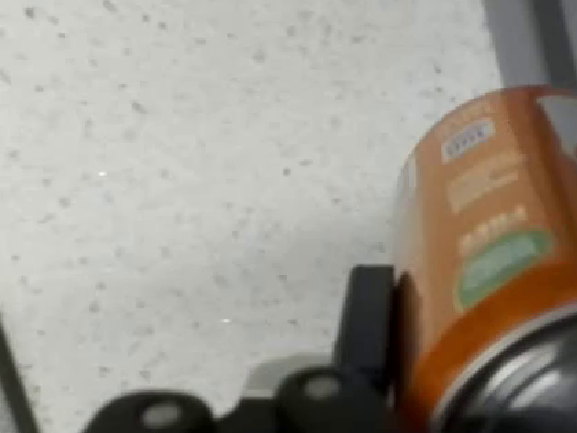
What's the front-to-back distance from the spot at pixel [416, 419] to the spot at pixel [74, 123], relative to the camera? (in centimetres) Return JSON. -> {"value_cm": 16.4}
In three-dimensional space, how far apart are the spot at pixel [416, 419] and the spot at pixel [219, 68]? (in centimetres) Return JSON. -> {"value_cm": 17.2}
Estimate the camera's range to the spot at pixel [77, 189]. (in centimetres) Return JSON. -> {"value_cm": 29.2}
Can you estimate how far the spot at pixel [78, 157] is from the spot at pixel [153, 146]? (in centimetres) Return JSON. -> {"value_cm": 2.1}
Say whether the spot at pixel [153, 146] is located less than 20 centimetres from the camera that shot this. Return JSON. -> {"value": false}
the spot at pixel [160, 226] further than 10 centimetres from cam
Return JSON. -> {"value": true}
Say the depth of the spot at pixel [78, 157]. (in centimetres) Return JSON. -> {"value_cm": 28.9}
